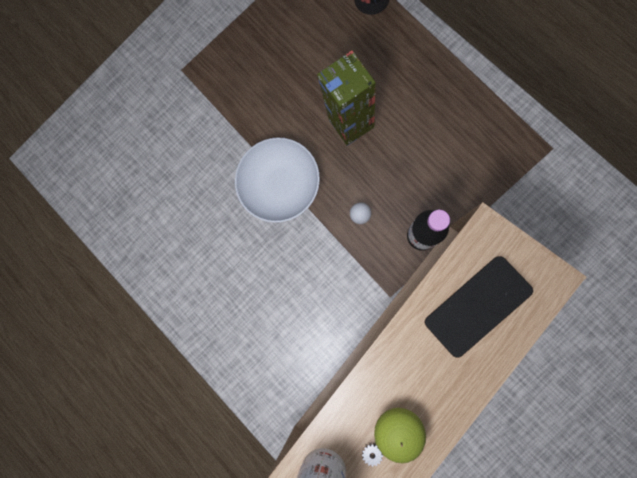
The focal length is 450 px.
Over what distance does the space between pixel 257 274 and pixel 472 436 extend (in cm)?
52.1

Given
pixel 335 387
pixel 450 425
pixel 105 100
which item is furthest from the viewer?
pixel 105 100

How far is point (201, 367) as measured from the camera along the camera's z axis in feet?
3.052

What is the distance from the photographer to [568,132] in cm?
89.1

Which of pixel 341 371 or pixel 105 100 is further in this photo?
pixel 105 100

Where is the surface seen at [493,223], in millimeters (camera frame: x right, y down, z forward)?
(247, -22, 640)

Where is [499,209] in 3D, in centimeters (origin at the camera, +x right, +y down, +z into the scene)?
(35.8, -5.7, 89.2)

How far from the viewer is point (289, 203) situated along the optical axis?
36.79 inches

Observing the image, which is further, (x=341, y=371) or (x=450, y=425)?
(x=341, y=371)

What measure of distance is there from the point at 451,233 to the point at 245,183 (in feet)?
1.397

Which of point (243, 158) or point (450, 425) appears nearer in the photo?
point (450, 425)

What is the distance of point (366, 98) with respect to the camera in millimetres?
761

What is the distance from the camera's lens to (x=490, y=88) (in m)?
0.916

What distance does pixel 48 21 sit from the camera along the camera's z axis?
1843 mm

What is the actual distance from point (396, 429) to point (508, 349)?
191 mm

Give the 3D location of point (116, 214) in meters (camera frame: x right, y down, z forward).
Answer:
(-0.439, -0.053, 0.984)

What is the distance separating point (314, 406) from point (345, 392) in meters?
0.277

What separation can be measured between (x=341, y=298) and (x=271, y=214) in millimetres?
221

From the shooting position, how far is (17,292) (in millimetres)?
1745

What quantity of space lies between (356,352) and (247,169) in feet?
1.412

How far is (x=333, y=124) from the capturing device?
926 mm

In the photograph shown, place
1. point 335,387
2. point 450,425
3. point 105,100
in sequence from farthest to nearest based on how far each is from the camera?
1. point 105,100
2. point 335,387
3. point 450,425

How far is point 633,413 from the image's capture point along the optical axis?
2.724 ft
